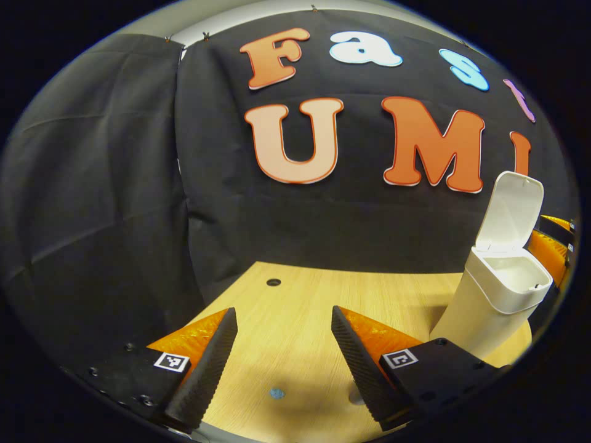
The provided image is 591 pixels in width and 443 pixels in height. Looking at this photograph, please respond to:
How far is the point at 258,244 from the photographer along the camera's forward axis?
2.264 ft

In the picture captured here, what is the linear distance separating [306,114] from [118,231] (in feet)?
2.091

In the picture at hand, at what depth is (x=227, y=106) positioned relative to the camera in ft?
1.741

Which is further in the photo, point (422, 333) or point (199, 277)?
point (199, 277)

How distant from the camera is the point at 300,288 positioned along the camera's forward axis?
59.1 cm

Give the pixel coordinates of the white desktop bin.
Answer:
[492, 301]

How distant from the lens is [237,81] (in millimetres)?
481

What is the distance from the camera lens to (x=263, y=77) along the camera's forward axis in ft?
1.509

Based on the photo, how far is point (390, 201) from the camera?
0.531 metres

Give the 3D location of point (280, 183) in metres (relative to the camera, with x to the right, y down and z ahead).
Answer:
(-0.045, -0.133, 0.588)

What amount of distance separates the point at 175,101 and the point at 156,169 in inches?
11.98

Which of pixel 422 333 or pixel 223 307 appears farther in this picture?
pixel 223 307

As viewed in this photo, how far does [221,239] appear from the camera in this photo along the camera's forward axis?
679mm

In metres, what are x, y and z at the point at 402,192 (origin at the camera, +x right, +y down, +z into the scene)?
(0.314, -0.097, 0.509)

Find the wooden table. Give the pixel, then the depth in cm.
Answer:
(293, 344), 36.3 cm

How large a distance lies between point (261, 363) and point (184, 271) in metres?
0.480

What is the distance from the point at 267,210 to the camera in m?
0.633

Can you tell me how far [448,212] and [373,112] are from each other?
41.3 centimetres

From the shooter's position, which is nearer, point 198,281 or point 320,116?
point 320,116
